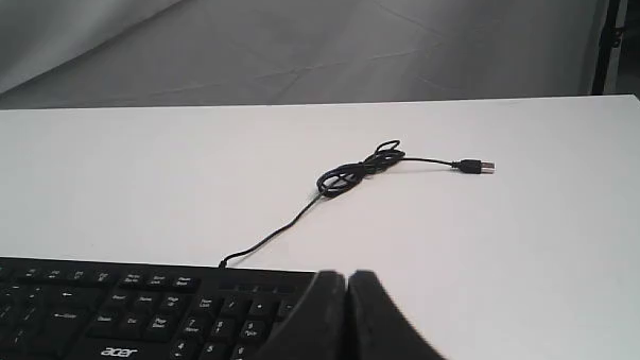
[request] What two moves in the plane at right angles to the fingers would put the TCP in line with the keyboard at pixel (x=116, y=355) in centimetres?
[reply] 14 cm to the left, 14 cm down
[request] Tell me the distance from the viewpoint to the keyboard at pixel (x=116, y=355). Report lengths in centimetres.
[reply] 32 cm
